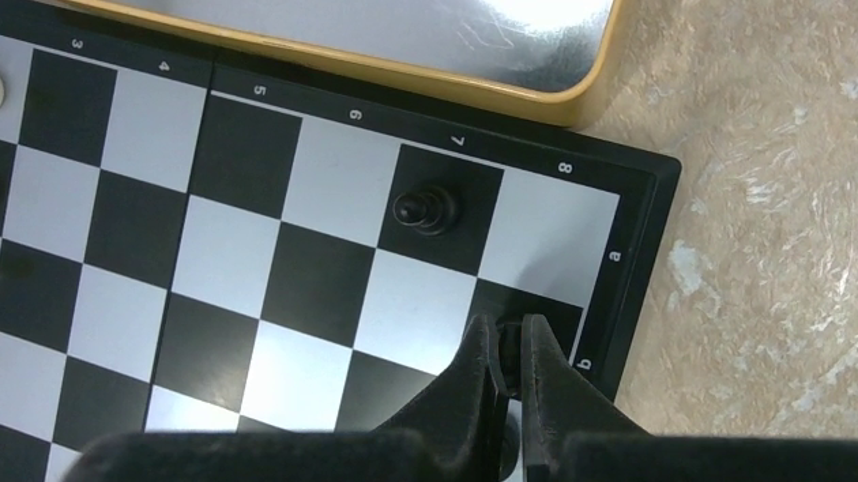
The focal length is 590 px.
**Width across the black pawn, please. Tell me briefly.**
About 1.3 cm.

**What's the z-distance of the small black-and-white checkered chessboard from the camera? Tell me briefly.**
18.4 cm.

